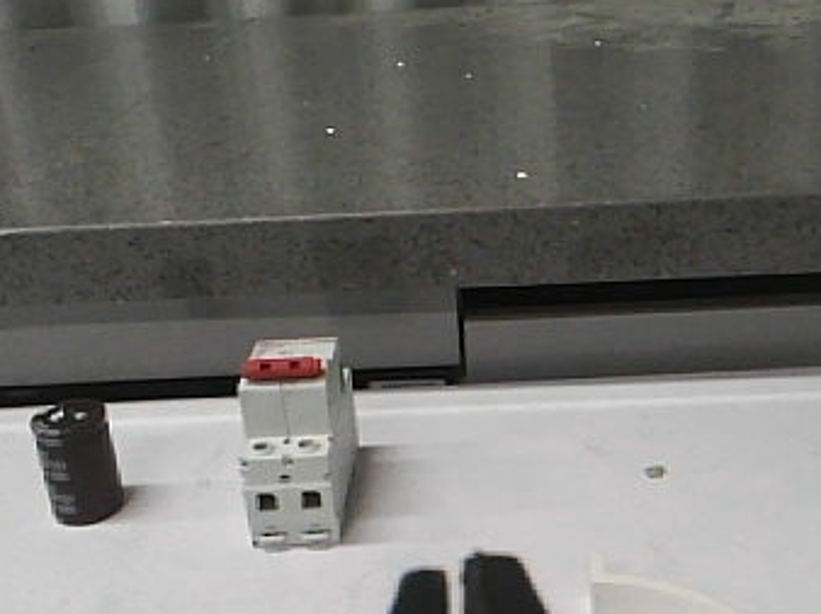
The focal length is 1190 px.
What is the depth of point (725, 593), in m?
0.434
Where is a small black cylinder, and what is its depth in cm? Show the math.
Pixel: (74, 440)
Opposite edges: (64, 401), (91, 522)
Size in pixels = sqrt((91 - 64)^2 + (522 - 401)^2) = 124 px
Actual size ≈ 5.2 cm
Distance from the camera = focal length * actual size / size in pixels = 1190 * 5.2 / 124 = 49.9 cm
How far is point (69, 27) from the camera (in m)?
1.131
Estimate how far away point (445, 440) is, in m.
0.549
